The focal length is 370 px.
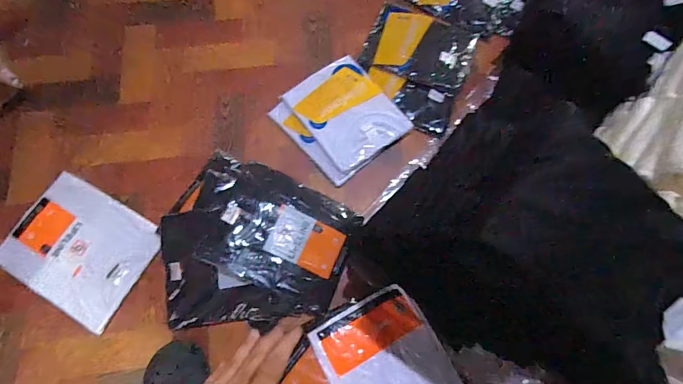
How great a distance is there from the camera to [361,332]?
68.9cm

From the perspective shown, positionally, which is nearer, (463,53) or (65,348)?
(65,348)

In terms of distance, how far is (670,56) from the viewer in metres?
0.741

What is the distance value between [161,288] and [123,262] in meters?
0.091

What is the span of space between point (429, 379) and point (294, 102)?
62.8 cm

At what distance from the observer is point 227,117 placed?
836 millimetres

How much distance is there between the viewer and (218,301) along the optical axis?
696mm

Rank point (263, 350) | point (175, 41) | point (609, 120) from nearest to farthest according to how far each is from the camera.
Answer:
point (263, 350), point (609, 120), point (175, 41)

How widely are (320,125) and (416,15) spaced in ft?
1.231

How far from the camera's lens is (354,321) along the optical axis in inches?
27.39

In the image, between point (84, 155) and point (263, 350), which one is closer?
point (263, 350)

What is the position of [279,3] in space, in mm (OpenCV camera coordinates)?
(-157, -479, 937)

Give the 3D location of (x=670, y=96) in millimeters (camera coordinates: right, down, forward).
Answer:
(560, -162, 629)

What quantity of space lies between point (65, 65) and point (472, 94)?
94.2 cm

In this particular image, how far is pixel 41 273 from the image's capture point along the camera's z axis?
69.8 cm

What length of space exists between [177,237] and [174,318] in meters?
0.152

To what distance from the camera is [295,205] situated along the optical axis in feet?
2.369

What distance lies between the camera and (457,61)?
2.848 feet

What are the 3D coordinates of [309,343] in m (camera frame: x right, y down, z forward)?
(-0.059, 0.280, 0.681)

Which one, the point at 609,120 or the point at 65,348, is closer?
the point at 65,348

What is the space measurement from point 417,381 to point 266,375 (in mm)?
458

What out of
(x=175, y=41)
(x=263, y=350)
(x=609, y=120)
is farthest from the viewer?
(x=175, y=41)

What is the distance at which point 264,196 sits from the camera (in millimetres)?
716
